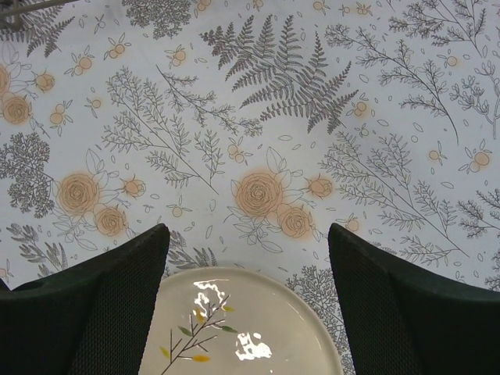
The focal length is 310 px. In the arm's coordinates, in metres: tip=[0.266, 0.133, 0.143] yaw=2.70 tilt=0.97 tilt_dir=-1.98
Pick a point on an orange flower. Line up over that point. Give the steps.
Orange flower: at (259, 195)
Going straight down, the gripper lands at: (255, 226)
Gap right in the picture ≈ 0.004 m
Gap up in the picture ≈ 0.027 m
Picture right, in the arm's axes = (cos(yaw), sin(yaw)) = (cos(2.70), sin(2.70)) = (-0.904, 0.427)
Picture up, in the arm's axes = (-sin(yaw), cos(yaw)) = (-0.427, -0.904)
Move = gap right × picture right + gap up × picture up = 0.004 × (-0.904, 0.427) + 0.027 × (-0.427, -0.904) = (-0.015, -0.023) m
Target = tip + move = (0.266, 0.133) + (-0.015, -0.023) = (0.251, 0.110) m
Length of the move = √((-0.015)² + (-0.023)²) = 0.027 m
Lined up before the move (within 0.02 m)? 0.027 ≥ 0.02, so no
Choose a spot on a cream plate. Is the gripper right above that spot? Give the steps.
Cream plate: at (224, 320)
Going straight down, the gripper lands at: (255, 226)
Gap right in the picture ≈ -0.026 m
Gap up in the picture ≈ -0.082 m
Picture right, in the arm's axes = (cos(yaw), sin(yaw)) = (cos(2.70), sin(2.70)) = (-0.904, 0.427)
Picture up, in the arm's axes = (-sin(yaw), cos(yaw)) = (-0.427, -0.904)
Move = gap right × picture right + gap up × picture up = -0.026 × (-0.904, 0.427) + (-0.082) × (-0.427, -0.904) = (0.059, 0.063) m
Target = tip + move = (0.266, 0.133) + (0.059, 0.063) = (0.325, 0.196) m
Length of the move = √(0.059² + 0.063²) = 0.086 m
Lined up (within 0.02 m)? 0.086 ≥ 0.02, so no
